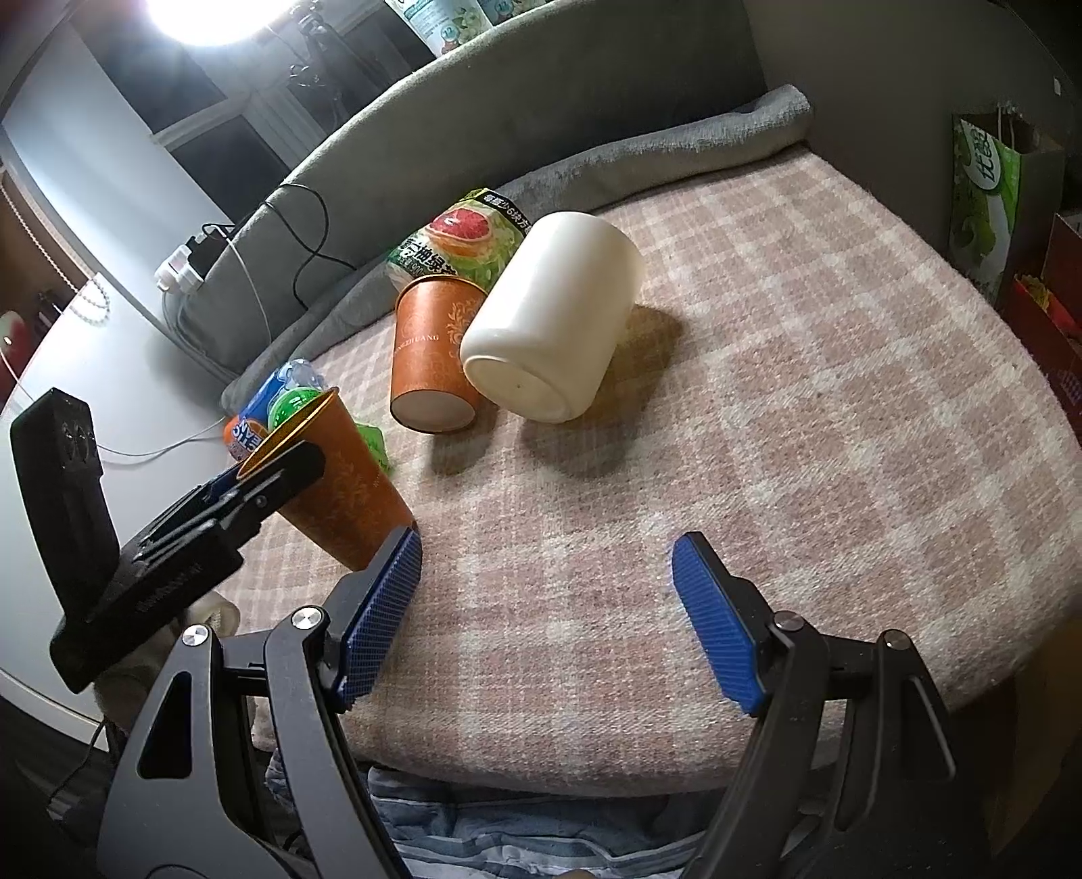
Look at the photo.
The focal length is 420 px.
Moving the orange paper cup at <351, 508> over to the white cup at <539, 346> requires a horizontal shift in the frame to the right.
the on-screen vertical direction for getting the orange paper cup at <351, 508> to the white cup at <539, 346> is up
